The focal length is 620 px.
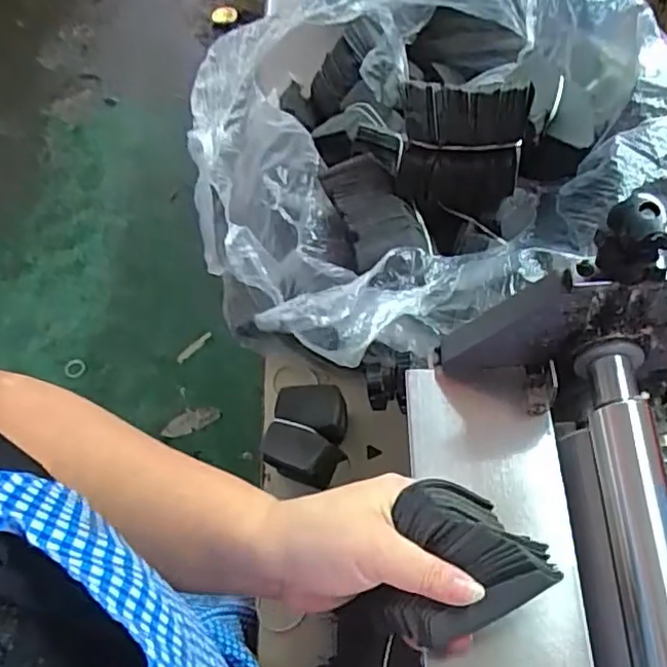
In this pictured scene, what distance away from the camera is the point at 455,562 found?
302 mm

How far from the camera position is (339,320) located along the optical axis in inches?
17.05

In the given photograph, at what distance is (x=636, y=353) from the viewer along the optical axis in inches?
15.07

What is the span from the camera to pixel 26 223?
5.745 ft

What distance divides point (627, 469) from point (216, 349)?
120.8cm

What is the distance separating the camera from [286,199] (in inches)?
22.54

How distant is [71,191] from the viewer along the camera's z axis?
5.871 ft

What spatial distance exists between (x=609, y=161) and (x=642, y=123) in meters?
0.05

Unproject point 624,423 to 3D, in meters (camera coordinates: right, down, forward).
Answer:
(0.185, 0.058, 0.360)

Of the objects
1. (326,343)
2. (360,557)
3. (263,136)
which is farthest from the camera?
(263,136)

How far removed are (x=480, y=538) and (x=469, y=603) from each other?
0.03 metres

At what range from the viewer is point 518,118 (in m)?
0.47

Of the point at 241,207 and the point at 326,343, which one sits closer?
the point at 326,343

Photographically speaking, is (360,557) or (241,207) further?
(241,207)

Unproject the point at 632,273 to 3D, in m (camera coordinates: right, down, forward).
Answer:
(0.171, -0.033, 0.332)

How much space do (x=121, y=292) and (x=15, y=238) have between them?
281 mm

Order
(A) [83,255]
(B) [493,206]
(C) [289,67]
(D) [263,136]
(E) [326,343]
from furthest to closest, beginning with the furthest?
(A) [83,255], (C) [289,67], (D) [263,136], (B) [493,206], (E) [326,343]

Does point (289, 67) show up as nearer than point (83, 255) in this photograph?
Yes

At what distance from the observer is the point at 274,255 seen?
0.56m

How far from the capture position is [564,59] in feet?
1.81

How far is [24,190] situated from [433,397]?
1.60 meters

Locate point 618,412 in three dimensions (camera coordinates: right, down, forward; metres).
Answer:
(0.182, 0.051, 0.363)

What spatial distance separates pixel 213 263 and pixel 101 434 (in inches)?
11.37
